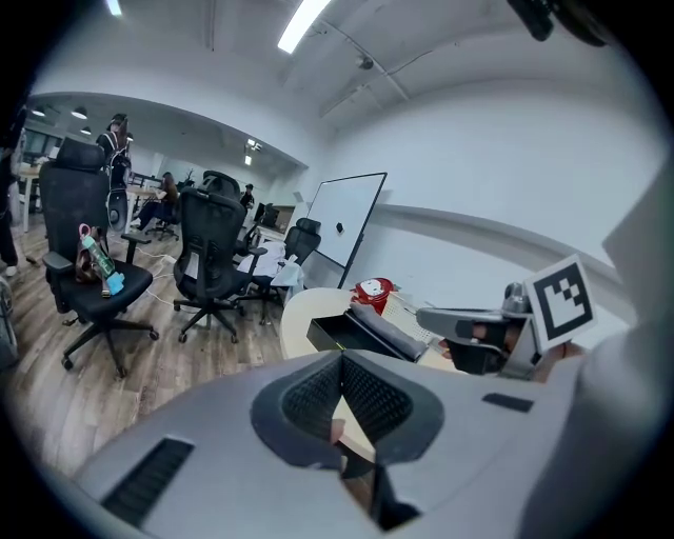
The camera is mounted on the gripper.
The scene depth at the box near (343, 335) is 0.45m.
The surface at (354, 238) is at a depth of 1.30m.
The 3D distance between the box near (343, 335) and the surface at (201, 331) comes to 1.25m.
The distance separating the surface at (265, 339) and the surface at (338, 218) is roughly 1.32m.
Comparing how far the surface at (225, 198) and the surface at (265, 339) are from the camera, the nearer is the surface at (225, 198).
